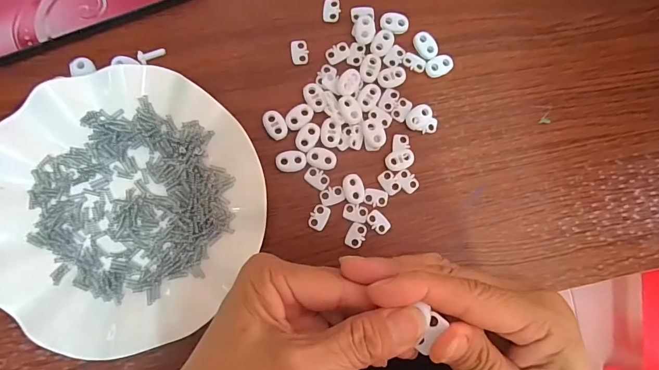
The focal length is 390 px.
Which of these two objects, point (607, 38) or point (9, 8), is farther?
point (607, 38)

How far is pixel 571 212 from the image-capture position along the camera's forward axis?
1.045 ft

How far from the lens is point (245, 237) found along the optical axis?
270 millimetres

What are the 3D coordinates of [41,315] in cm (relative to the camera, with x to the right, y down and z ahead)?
(-18.5, 8.4, 25.1)

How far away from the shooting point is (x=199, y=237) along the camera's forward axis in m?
0.274

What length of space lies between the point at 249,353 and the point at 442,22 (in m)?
0.285

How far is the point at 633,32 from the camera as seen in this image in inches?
13.10

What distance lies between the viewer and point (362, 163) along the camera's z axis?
301 mm

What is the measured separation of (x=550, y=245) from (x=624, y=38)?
0.622ft

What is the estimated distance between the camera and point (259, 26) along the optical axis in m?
0.304

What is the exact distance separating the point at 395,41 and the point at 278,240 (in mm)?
181

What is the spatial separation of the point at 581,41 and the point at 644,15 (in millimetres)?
63

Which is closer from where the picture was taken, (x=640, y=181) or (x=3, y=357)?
(x=3, y=357)

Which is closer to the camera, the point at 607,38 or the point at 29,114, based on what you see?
the point at 29,114

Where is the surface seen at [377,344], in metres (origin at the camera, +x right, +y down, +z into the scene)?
(0.020, 0.067, 0.164)

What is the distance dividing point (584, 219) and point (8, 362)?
0.442 m

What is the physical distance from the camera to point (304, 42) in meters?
0.305

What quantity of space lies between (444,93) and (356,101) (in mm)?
74

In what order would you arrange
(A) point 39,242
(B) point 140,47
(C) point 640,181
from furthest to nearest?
(C) point 640,181 → (B) point 140,47 → (A) point 39,242

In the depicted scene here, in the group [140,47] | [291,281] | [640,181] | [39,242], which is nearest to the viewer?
[291,281]

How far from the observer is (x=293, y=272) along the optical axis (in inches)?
7.27

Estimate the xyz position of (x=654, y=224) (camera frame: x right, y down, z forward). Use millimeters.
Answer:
(266, 33, 319)

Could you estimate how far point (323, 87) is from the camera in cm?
29.9
